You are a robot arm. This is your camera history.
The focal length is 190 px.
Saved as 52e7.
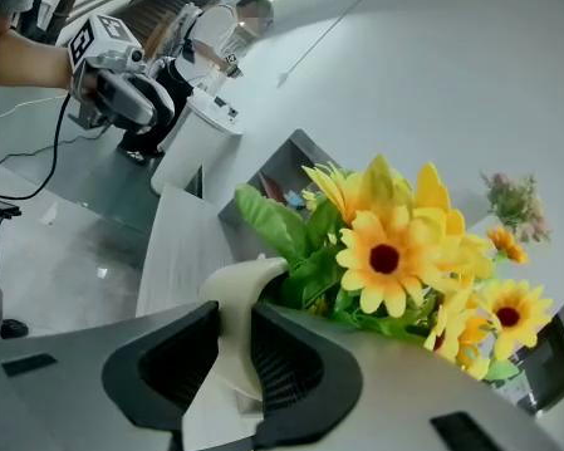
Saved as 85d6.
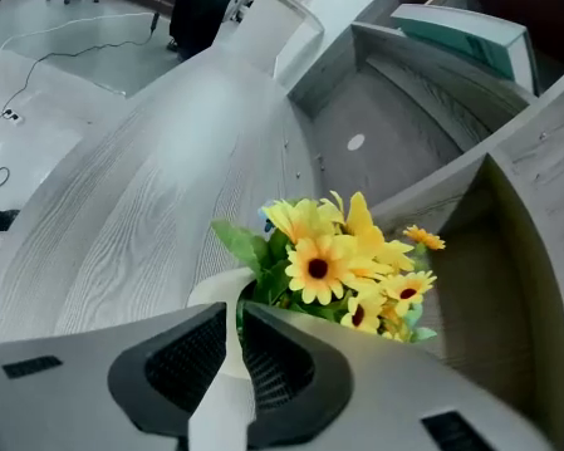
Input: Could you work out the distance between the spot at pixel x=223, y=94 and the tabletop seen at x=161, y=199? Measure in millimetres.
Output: approx. 297 mm
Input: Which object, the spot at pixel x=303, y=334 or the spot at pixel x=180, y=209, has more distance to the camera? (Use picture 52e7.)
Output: the spot at pixel x=180, y=209
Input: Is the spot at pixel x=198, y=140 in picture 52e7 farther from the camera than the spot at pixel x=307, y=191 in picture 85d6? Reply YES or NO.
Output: YES
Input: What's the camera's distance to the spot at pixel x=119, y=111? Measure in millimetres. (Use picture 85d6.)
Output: approx. 168 mm
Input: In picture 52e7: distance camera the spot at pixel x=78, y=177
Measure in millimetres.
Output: approx. 683 mm
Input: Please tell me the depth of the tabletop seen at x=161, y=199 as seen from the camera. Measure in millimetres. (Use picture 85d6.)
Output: approx. 177 mm
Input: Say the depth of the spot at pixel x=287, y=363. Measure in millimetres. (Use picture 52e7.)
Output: approx. 74 mm
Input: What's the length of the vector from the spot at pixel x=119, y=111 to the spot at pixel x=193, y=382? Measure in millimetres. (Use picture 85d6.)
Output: approx. 302 mm
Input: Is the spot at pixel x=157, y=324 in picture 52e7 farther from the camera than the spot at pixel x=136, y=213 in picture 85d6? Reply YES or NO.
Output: NO
